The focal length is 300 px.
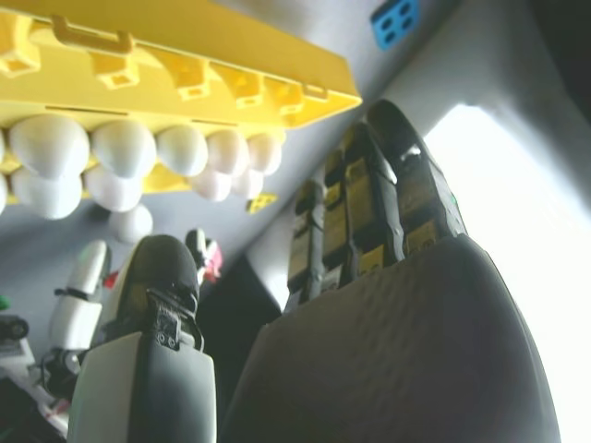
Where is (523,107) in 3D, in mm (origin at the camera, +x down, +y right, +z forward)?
(-122, 208, 294)

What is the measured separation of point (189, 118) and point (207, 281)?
0.55m

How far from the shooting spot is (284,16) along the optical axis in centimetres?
22.7

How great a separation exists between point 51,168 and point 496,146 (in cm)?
37.8

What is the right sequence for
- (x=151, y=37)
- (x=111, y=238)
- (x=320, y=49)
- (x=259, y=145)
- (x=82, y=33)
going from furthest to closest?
(x=111, y=238)
(x=259, y=145)
(x=320, y=49)
(x=151, y=37)
(x=82, y=33)

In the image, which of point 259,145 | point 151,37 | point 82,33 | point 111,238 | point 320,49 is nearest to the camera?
point 82,33

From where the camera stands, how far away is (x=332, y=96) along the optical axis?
10.29 inches

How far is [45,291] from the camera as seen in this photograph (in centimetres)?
37.4

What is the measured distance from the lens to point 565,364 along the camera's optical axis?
37.8 centimetres

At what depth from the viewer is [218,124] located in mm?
251

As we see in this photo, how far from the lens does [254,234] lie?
24.05 inches

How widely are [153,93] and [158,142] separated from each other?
37mm

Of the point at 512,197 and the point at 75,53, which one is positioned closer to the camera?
the point at 75,53

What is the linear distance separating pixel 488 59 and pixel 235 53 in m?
0.28

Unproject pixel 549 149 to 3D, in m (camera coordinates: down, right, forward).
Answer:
(-0.080, 0.238, 0.297)

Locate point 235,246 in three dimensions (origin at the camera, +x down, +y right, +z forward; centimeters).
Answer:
(3.4, -15.7, 60.9)

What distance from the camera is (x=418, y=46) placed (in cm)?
36.2

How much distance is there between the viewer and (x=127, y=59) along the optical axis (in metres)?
0.14

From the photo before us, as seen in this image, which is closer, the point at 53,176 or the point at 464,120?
the point at 53,176

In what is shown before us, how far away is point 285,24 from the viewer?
0.768ft
